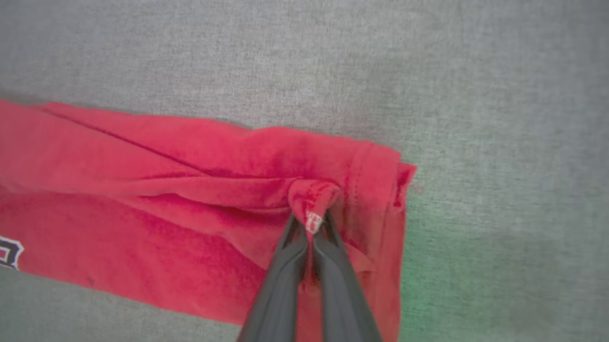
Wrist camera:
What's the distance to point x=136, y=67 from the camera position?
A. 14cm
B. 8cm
A

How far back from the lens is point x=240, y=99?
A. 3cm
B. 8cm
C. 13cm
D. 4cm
C

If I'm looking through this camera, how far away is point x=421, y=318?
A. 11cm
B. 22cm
A

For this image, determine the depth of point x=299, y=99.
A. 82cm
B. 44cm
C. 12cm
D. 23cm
C

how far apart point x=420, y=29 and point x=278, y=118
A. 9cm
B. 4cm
A

